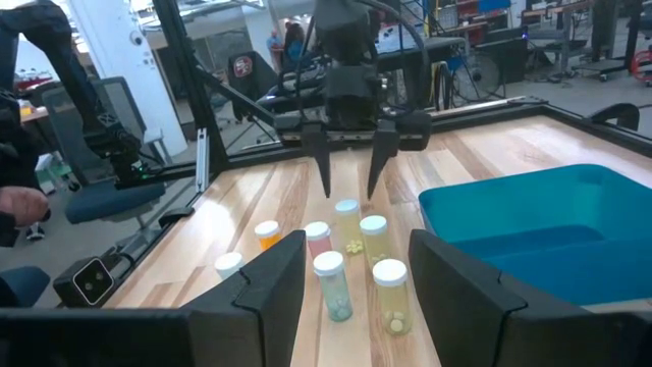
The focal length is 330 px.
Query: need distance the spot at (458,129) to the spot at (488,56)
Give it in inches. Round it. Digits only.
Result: 126
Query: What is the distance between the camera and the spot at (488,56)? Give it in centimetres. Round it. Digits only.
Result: 338
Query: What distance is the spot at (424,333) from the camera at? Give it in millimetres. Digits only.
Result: 272
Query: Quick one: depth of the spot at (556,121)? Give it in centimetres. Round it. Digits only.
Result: 67
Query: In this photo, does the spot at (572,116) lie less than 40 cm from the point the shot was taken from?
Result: Nope
